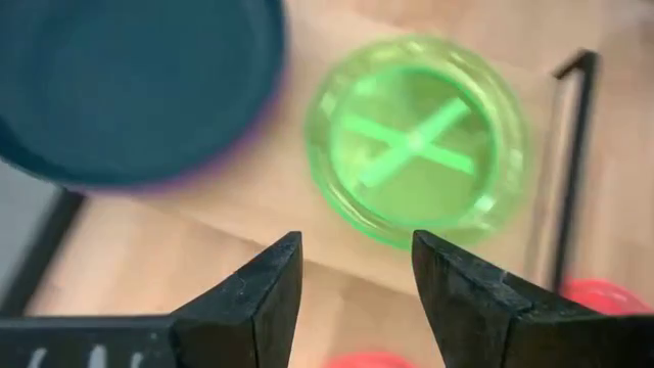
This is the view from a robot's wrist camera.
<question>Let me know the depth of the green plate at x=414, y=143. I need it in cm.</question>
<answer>The depth is 24.1 cm.</answer>
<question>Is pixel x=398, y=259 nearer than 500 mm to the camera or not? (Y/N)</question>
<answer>Y.</answer>
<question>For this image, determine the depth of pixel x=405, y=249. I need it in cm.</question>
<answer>Estimated at 22.3 cm.</answer>
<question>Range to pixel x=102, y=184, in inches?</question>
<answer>That's 7.3 in.</answer>
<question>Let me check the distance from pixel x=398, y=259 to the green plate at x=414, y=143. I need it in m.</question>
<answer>I'd say 0.084 m.</answer>
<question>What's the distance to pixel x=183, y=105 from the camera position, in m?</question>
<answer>Roughly 0.206 m from the viewpoint.</answer>
